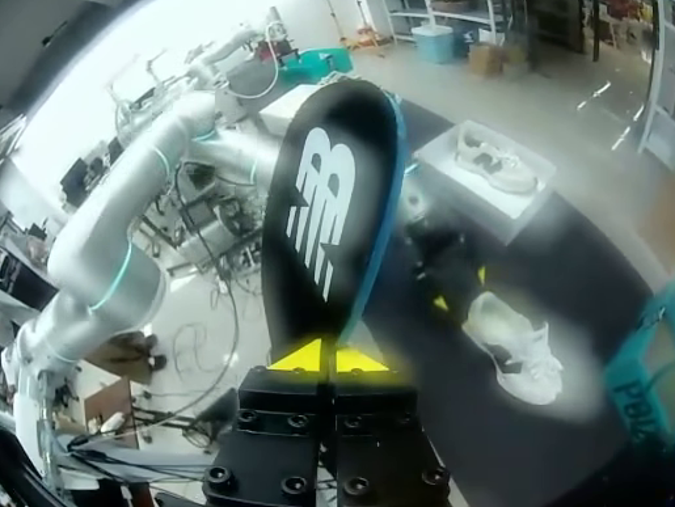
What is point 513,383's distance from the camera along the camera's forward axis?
42.4cm

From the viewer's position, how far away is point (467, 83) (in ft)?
8.15

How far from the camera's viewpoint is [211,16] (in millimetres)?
2330

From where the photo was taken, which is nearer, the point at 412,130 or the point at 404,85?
the point at 412,130

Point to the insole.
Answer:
[329,224]

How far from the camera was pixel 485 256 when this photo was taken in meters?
0.63

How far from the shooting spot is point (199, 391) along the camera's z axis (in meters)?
1.48

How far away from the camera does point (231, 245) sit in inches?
78.80

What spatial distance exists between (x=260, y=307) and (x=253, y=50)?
12.009 ft

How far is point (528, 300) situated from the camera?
1.743 ft

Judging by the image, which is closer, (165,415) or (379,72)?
(165,415)

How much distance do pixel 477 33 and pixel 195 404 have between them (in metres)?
4.79

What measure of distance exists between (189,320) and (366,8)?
5.21 meters

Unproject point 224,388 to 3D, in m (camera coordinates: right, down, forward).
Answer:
(-0.680, 0.833, 1.449)

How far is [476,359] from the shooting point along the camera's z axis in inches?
20.16

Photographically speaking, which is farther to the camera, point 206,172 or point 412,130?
point 206,172

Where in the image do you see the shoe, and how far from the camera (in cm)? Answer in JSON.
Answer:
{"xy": [518, 342], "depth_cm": 41.6}

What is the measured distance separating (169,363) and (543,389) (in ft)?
7.14

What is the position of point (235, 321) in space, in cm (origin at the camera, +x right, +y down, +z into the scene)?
(-66.8, 45.3, 169.6)
